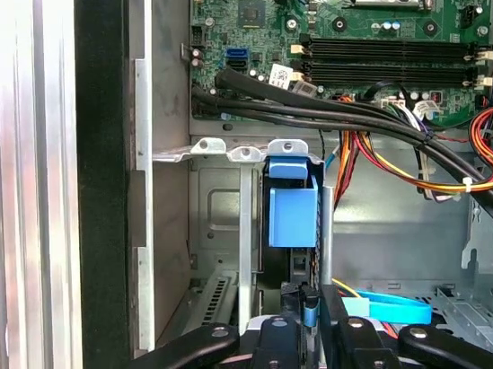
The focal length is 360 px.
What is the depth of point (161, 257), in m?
0.222
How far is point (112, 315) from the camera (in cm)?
14.0
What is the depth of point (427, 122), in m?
0.293
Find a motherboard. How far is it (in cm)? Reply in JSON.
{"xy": [324, 18], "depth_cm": 28.6}
